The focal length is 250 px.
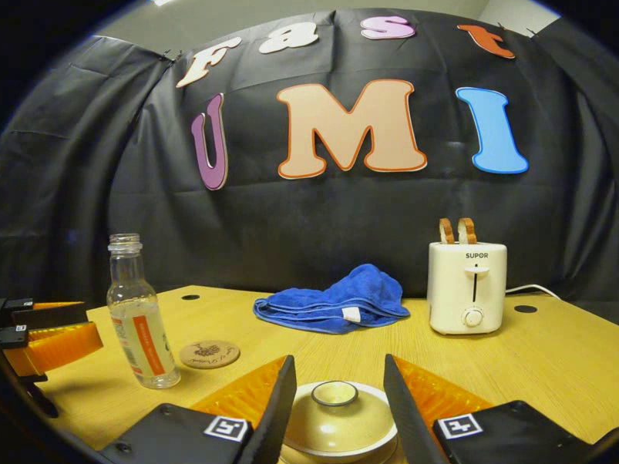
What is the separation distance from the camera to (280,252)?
704mm

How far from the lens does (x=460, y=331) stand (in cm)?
32.8

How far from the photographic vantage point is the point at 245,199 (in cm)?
70.8

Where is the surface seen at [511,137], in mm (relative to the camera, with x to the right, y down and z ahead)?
(537, -319, 467)

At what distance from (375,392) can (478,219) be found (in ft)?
1.878

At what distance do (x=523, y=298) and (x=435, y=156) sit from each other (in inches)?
19.65

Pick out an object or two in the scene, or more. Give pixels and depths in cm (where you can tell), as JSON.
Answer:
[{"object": "white toaster", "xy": [468, 287], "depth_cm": 33.0}, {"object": "teacup lid", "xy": [335, 421], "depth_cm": 9.9}, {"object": "round coaster", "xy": [210, 354], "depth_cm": 30.0}, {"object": "blue cloth", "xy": [334, 304], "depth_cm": 49.3}, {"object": "tabletop", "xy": [564, 369]}]

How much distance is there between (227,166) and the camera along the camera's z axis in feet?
2.170

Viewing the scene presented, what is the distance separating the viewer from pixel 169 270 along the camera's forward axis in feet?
2.683

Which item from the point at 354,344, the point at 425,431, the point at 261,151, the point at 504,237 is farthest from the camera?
the point at 261,151

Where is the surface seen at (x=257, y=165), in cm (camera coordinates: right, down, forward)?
(-15.3, -22.0, 68.8)

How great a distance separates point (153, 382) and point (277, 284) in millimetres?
537

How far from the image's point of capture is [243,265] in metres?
0.743

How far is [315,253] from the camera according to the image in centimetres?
67.7

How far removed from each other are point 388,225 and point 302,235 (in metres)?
0.233

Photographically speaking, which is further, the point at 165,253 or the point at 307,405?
the point at 165,253

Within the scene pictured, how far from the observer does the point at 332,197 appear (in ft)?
2.104

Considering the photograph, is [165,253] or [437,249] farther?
[165,253]
